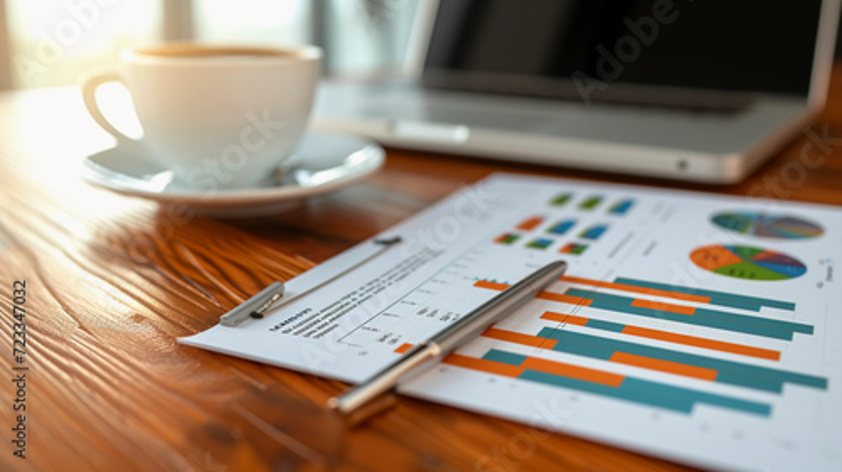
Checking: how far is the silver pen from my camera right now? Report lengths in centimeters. ~43.7 cm
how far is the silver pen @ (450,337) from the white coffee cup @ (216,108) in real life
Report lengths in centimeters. ~21.0 cm
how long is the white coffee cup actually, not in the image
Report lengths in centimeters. ~11.0 cm
